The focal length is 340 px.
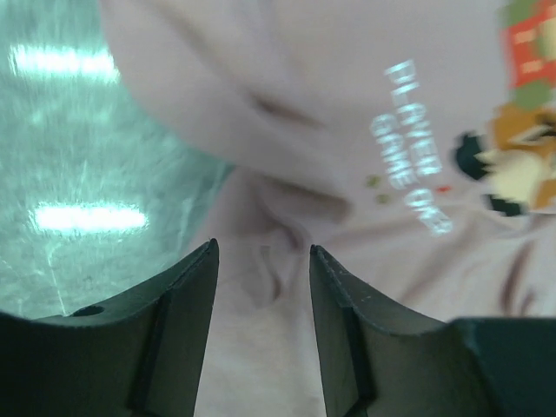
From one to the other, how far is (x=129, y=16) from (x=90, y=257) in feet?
0.441

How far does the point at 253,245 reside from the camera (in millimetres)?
219

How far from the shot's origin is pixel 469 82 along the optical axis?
0.736 ft

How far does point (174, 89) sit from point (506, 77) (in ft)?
0.721

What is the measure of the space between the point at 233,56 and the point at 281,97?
0.114ft

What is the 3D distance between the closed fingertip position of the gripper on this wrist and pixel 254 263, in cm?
7.4

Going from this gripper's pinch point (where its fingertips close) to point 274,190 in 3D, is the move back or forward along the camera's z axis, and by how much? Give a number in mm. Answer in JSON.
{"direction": "forward", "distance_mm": 64}

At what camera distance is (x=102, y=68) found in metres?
0.174

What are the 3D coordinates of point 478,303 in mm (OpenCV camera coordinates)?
(172, 79, 288)

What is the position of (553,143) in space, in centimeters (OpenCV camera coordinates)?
(18.8, -4.6, 22.9)

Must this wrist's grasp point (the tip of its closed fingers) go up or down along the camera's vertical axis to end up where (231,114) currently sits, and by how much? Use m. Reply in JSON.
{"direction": "up", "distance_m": 0.073}

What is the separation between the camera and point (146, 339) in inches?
2.79

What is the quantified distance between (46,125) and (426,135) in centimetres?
22.7

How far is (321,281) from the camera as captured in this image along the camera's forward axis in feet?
0.368

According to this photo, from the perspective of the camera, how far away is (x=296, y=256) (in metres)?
0.229

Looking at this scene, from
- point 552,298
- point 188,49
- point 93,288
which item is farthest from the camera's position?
point 552,298

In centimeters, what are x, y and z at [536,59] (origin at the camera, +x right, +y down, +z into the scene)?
(17.9, -10.4, 23.1)

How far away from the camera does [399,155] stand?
22.7 cm

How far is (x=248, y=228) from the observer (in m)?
0.217

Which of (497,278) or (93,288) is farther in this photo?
(497,278)

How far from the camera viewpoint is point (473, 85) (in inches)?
8.88

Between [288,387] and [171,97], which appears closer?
[171,97]

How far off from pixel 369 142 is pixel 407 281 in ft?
0.381

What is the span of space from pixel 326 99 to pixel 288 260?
0.345ft

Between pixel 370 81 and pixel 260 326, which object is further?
pixel 260 326

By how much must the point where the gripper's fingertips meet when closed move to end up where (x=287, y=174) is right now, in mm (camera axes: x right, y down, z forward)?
(12, -40, 59)

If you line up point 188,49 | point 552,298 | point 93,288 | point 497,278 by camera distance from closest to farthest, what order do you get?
point 188,49, point 93,288, point 497,278, point 552,298
